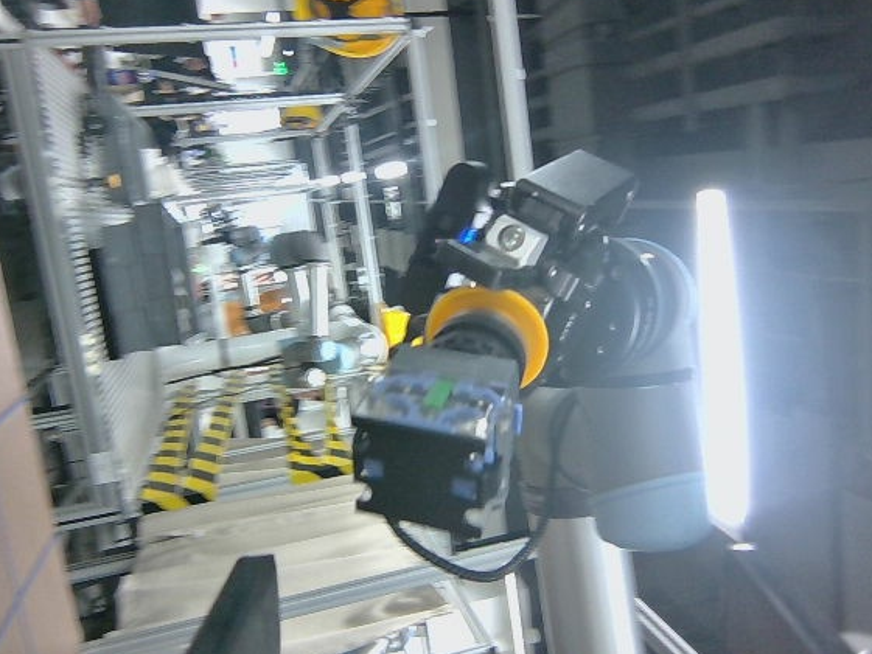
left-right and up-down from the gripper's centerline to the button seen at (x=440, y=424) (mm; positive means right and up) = [-12, 11]
